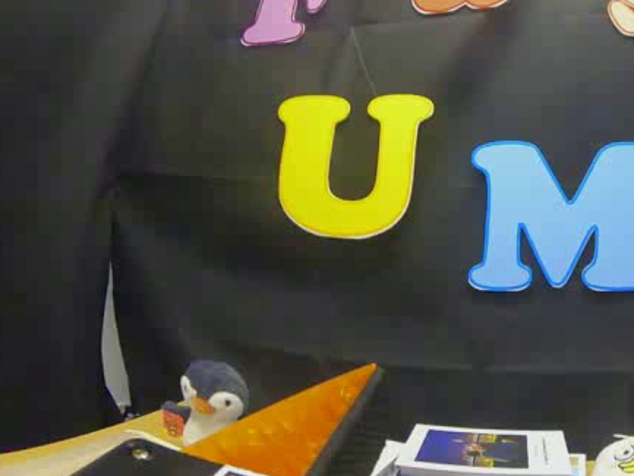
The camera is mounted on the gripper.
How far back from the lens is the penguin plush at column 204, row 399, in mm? Roughly 653mm.
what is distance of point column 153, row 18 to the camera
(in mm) About 1200mm.
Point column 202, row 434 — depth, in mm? It's 663mm away.
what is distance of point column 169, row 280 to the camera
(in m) It's 1.174m away.
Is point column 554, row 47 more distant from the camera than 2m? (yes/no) no
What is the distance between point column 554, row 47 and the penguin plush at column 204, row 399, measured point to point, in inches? Roughly 37.7in.
